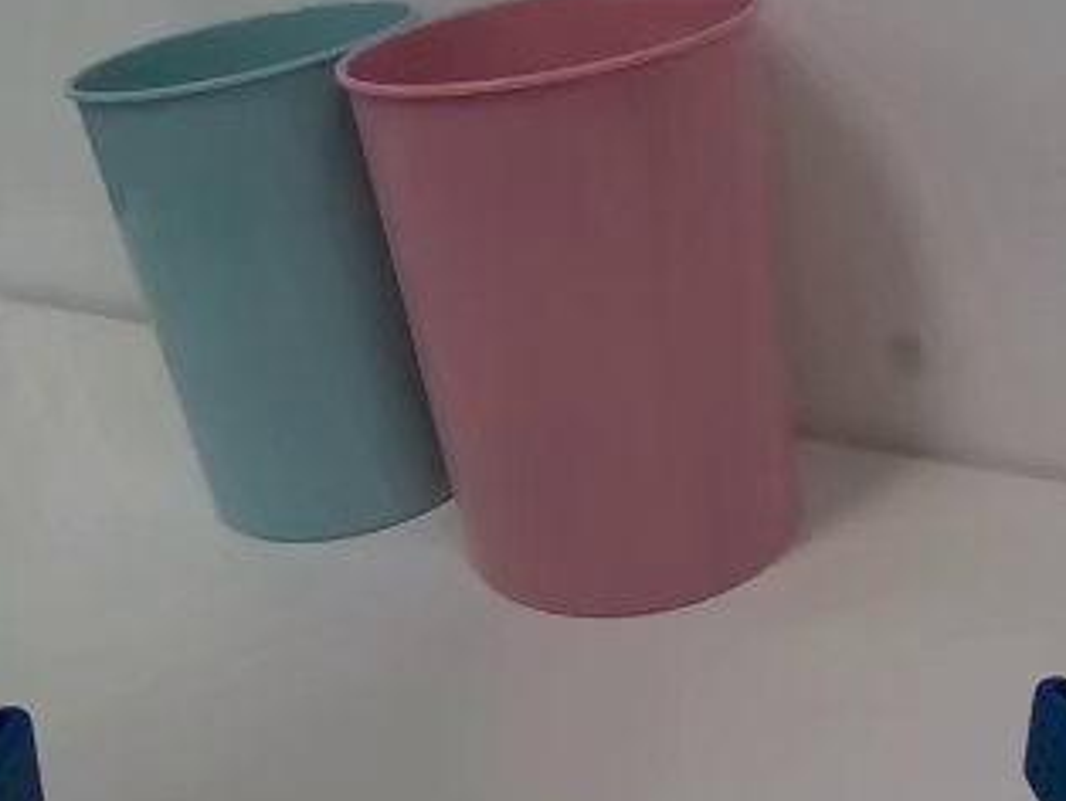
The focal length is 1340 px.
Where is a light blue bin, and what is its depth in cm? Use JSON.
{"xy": [273, 280], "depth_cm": 56.9}
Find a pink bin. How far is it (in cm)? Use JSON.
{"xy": [589, 313], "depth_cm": 47.7}
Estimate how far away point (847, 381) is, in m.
0.611
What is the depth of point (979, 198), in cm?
53.5
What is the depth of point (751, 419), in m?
0.518
